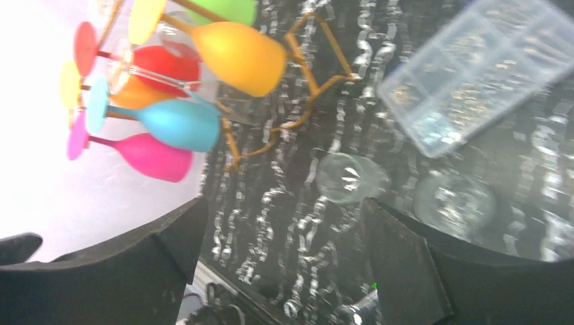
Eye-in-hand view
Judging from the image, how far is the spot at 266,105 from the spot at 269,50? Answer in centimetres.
Estimated: 28.4 centimetres.
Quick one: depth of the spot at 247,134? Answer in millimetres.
Maybe 690 millimetres.
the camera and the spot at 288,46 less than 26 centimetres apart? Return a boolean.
False
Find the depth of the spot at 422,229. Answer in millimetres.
96 millimetres.
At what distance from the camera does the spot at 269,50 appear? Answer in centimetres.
About 37.5 centimetres.
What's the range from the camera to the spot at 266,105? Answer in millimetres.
Maybe 657 millimetres.
